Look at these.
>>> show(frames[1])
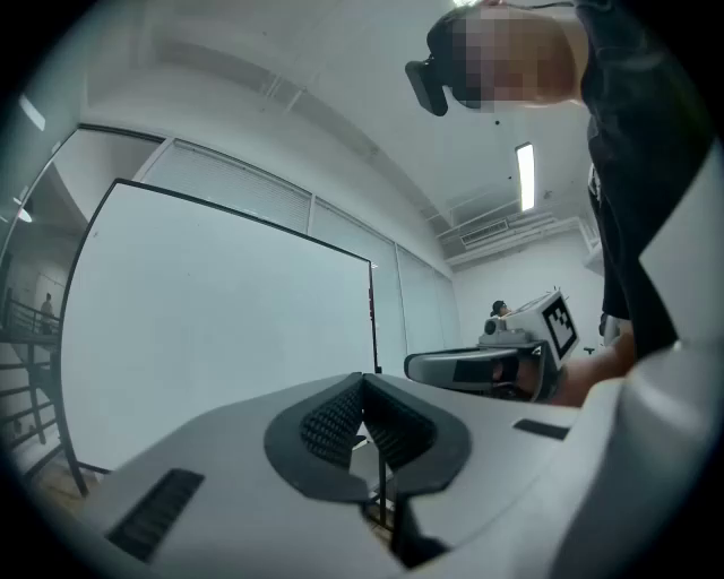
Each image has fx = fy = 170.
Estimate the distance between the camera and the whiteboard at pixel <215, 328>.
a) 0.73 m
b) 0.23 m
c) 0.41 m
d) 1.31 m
c
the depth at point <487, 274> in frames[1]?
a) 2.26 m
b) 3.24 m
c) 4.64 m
b
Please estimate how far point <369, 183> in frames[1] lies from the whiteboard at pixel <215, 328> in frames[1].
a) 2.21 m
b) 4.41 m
a
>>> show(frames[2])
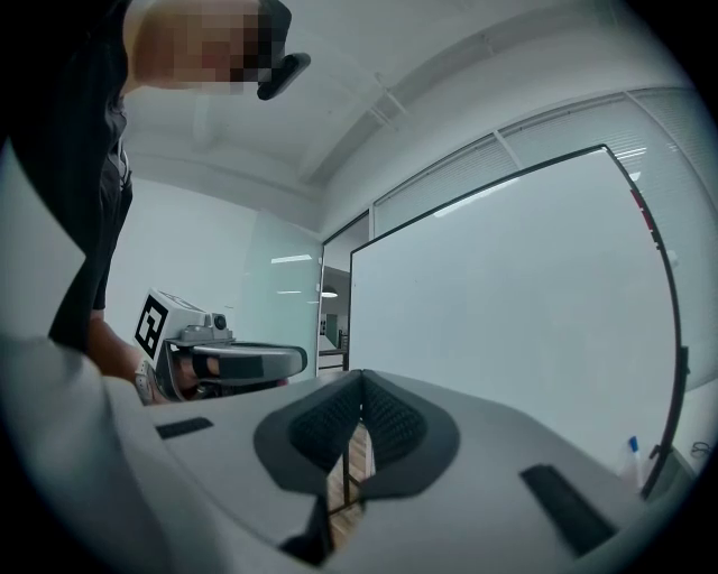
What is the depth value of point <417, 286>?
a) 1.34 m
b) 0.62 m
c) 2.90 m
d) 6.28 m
b
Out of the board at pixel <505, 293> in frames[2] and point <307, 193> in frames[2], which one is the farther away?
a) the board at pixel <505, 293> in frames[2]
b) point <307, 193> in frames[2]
b
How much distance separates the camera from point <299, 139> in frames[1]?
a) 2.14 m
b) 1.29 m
b
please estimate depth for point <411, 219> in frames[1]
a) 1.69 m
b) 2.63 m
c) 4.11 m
b
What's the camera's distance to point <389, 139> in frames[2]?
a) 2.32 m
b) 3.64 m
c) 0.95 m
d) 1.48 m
d
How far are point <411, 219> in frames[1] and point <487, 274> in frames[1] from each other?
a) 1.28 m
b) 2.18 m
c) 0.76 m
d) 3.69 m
b
